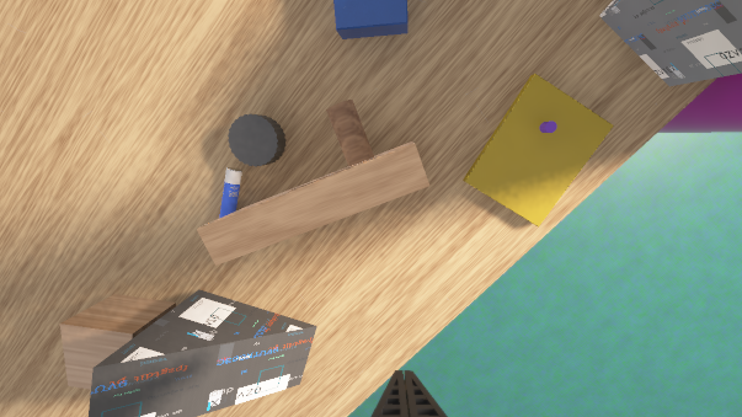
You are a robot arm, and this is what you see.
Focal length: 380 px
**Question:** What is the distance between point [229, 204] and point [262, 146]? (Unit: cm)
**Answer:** 5.1 centimeters.

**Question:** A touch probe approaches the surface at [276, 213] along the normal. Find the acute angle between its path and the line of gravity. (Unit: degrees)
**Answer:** 0°.

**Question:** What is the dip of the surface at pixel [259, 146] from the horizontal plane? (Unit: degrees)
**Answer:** 0°.

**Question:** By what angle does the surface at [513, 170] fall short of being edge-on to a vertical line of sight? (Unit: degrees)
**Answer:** 90°.

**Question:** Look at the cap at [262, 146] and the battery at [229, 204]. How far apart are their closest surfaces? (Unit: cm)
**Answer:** 0.9 centimeters.

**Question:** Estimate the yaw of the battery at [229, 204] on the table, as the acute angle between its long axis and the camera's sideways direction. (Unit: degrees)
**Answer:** 76°.

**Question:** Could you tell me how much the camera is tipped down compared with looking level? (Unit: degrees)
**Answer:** 78°.

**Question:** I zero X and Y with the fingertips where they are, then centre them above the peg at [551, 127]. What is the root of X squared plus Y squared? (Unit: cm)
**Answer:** 13.7 centimeters.

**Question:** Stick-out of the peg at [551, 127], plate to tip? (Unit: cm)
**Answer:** 1.1 centimeters.

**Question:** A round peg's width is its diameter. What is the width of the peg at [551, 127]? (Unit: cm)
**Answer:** 0.7 centimeters.

